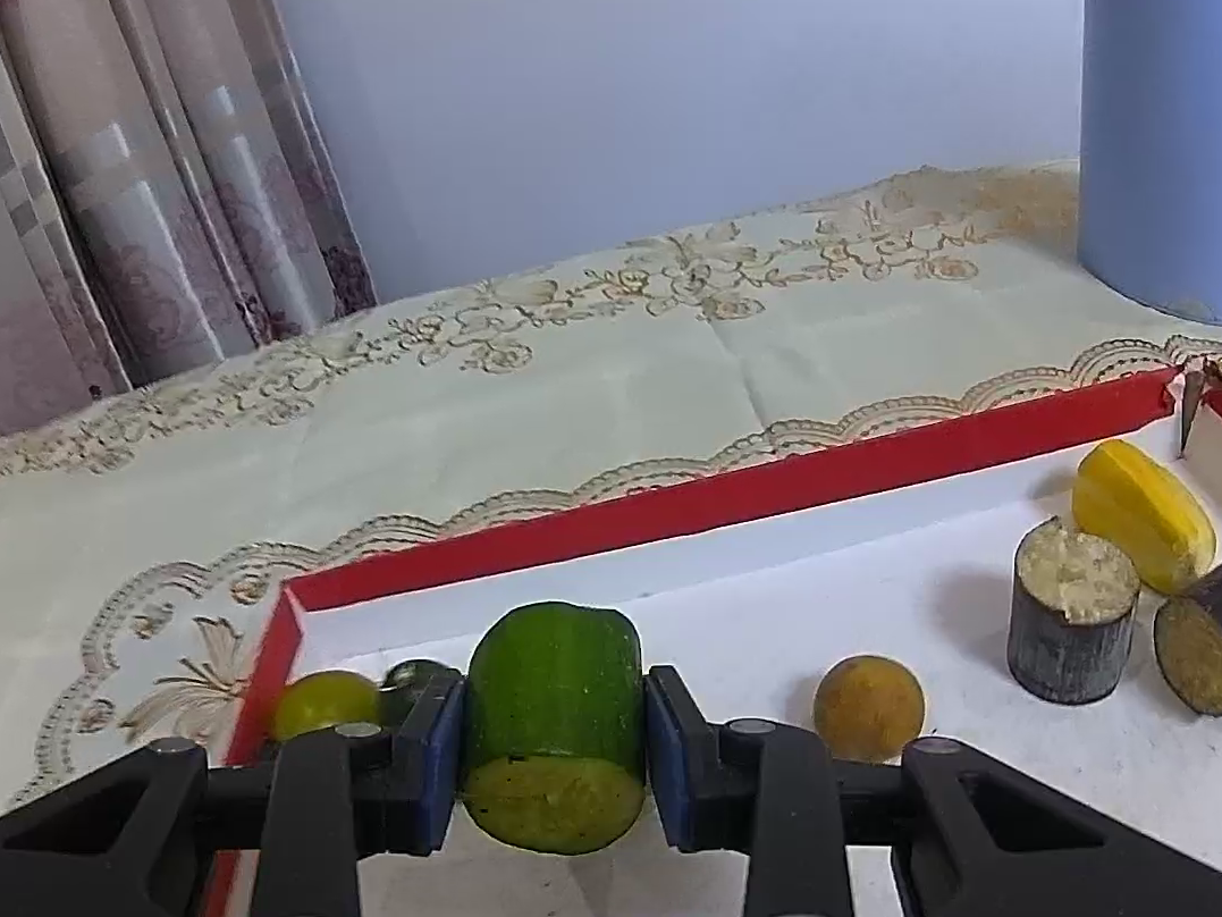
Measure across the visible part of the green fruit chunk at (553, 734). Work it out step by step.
Real span ≈ 4.4 cm
Endpoints: (553, 603), (553, 851)
Apparent span = 851 - 603 = 248 px
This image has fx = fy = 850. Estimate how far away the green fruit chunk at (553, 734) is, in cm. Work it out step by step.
Distance = focal length · real span / apparent span = 850 · 4.4 / 248 = 15.1 cm
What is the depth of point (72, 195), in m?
0.74
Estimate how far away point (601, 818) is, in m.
0.13
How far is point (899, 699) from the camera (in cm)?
18.4
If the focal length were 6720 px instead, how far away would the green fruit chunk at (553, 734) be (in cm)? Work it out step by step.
Distance = focal length · real span / apparent span = 6720 · 4.4 / 248 = 119.2 cm
